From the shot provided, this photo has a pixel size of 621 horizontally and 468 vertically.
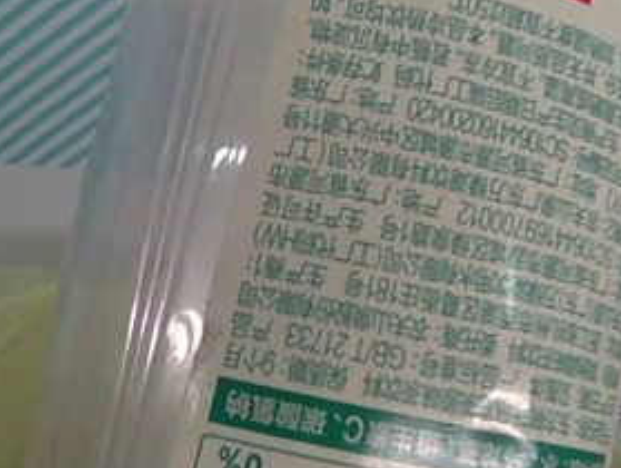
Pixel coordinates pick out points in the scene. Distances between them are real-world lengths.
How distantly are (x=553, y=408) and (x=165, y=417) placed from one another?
0.03 meters

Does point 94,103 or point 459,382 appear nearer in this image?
point 459,382

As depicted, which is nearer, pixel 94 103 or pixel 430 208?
pixel 430 208

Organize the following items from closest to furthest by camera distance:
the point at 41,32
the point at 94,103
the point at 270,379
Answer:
the point at 270,379 → the point at 41,32 → the point at 94,103

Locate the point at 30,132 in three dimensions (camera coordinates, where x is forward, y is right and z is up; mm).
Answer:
(386, -125, 45)

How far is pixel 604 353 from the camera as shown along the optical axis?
0.08 meters

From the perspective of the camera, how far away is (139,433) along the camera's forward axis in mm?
71

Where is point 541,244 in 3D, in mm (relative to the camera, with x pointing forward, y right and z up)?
(75, 19, -1)

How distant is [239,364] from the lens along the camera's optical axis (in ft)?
0.23

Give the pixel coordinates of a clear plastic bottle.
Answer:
(386,286)

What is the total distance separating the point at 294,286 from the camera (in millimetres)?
70

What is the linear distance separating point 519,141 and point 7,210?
368 millimetres

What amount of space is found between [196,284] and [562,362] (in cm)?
3.2

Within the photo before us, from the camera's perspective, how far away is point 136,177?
7.9cm

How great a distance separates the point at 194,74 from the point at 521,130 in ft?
0.09

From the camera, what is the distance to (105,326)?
76mm

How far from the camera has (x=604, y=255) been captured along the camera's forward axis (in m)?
0.08

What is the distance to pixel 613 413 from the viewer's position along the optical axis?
7.9cm
